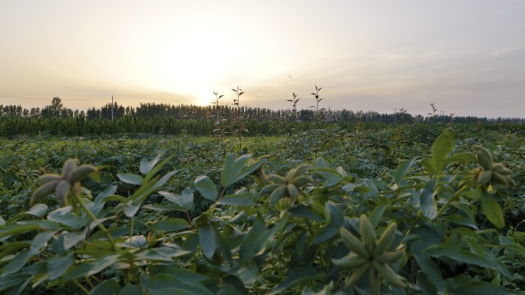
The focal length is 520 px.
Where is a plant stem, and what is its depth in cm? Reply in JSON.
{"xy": [94, 220], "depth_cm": 51.2}
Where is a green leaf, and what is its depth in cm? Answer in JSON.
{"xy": [463, 256], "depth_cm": 51.8}
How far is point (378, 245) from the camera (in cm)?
46.3
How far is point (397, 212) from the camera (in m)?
0.59
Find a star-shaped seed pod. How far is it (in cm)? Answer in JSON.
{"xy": [62, 182], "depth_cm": 48.1}
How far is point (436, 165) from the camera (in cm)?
59.2
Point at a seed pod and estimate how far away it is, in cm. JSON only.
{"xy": [367, 233], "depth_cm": 46.9}
